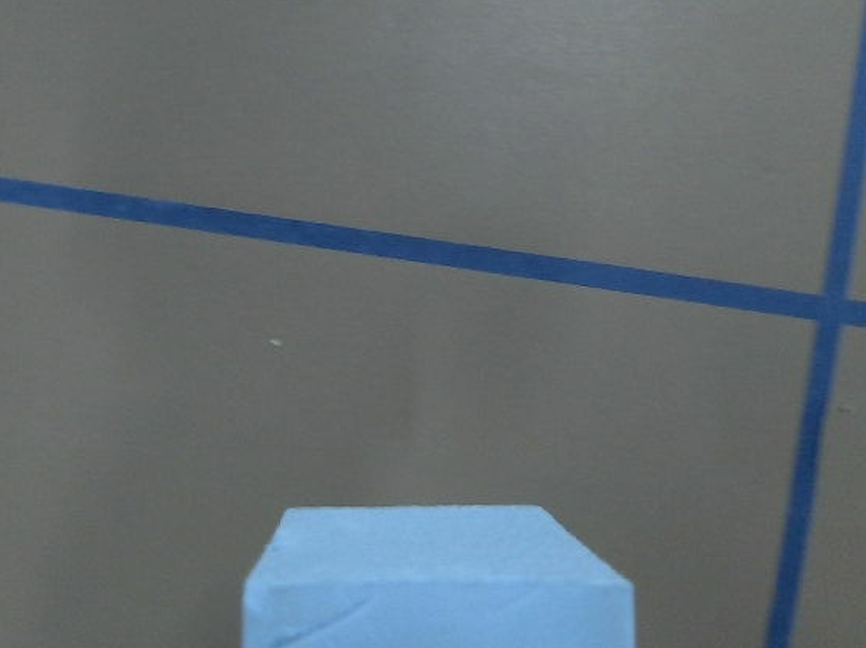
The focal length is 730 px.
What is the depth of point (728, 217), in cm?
29.0
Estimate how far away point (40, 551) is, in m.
0.284
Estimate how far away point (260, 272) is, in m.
0.291
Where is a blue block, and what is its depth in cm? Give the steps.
Pixel: (359, 595)
Endpoints: (244, 594), (632, 594)
Size in the image = 632 − 244 = 388 px
Physical size ≈ 6.0 cm
Depth = focal length × physical size / size in the image = 730 × 6.0 / 388 = 11.3 cm
